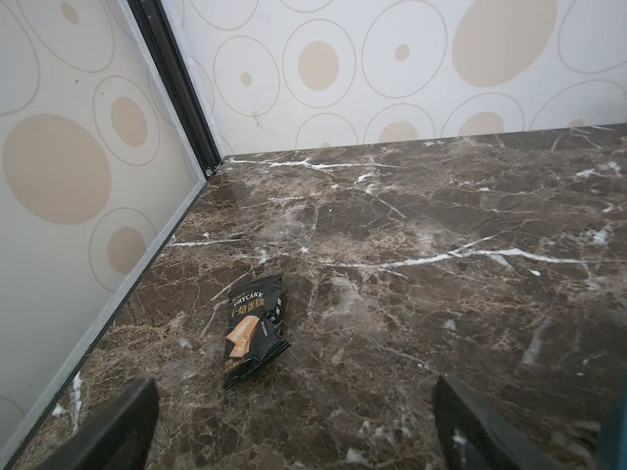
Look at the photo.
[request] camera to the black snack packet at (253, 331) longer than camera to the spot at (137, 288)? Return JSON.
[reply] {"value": false}
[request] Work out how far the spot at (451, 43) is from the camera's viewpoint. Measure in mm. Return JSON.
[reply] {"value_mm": 362}
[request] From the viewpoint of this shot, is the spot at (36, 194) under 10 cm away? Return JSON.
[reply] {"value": false}
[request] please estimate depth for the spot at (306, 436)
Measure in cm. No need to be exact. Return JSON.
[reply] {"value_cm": 17}
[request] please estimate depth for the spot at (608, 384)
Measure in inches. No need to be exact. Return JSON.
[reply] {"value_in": 7}
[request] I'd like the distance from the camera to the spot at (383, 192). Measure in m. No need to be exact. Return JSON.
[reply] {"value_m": 0.33}
